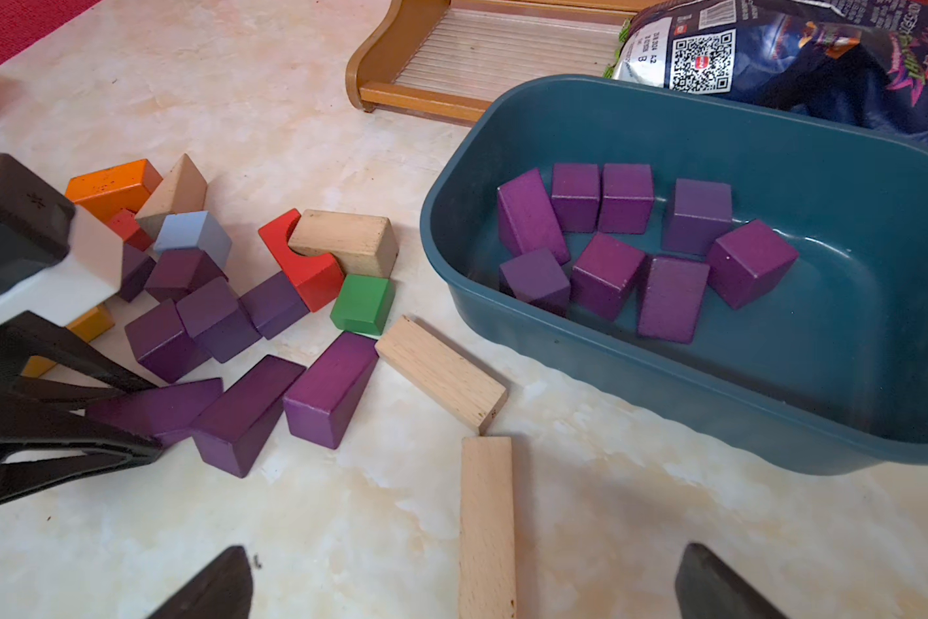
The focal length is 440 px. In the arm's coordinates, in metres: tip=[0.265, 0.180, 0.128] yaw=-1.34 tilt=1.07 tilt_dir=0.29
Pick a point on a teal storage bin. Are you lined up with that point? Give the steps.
Teal storage bin: at (877, 363)
Where the gripper would land if lowered vertically: (487, 606)
Gap right in the picture ≈ 0.200 m
Gap up in the picture ≈ 0.098 m
Picture right, in the arm's axes = (cos(yaw), sin(yaw)) = (cos(-1.34), sin(-1.34)) = (0.229, -0.973)
Picture up, in the arm's axes = (-sin(yaw), cos(yaw)) = (0.973, 0.229)
Move = gap right × picture right + gap up × picture up = 0.200 × (0.229, -0.973) + 0.098 × (0.973, 0.229) = (0.141, -0.172) m
Target = tip + move = (0.265, 0.180) + (0.141, -0.172) = (0.406, 0.008) m
Length of the move = √(0.141² + (-0.172)²) = 0.222 m
Lined up (within 0.02 m)? 0.222 ≥ 0.02, so no
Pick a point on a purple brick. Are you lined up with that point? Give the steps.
Purple brick: at (231, 428)
Where the gripper would land if lowered vertically: (487, 606)
Gap right in the picture ≈ -0.129 m
Gap up in the picture ≈ 0.072 m
Picture right, in the arm's axes = (cos(yaw), sin(yaw)) = (cos(-1.34), sin(-1.34)) = (0.229, -0.973)
Picture up, in the arm's axes = (-sin(yaw), cos(yaw)) = (0.973, 0.229)
Move = gap right × picture right + gap up × picture up = -0.129 × (0.229, -0.973) + 0.072 × (0.973, 0.229) = (0.041, 0.142) m
Target = tip + move = (0.265, 0.180) + (0.041, 0.142) = (0.306, 0.322) m
Length of the move = √(0.041² + 0.142²) = 0.148 m
Lined up (within 0.02 m)? 0.148 ≥ 0.02, so no
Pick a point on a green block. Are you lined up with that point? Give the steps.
Green block: at (362, 306)
Where the gripper would land if lowered vertically: (487, 606)
Gap right in the picture ≈ -0.070 m
Gap up in the picture ≈ 0.144 m
Picture right, in the arm's axes = (cos(yaw), sin(yaw)) = (cos(-1.34), sin(-1.34)) = (0.229, -0.973)
Picture up, in the arm's axes = (-sin(yaw), cos(yaw)) = (0.973, 0.229)
Move = gap right × picture right + gap up × picture up = -0.070 × (0.229, -0.973) + 0.144 × (0.973, 0.229) = (0.124, 0.101) m
Target = tip + move = (0.265, 0.180) + (0.124, 0.101) = (0.389, 0.281) m
Length of the move = √(0.124² + 0.101²) = 0.160 m
Lined up (within 0.02 m)? 0.160 ≥ 0.02, so no
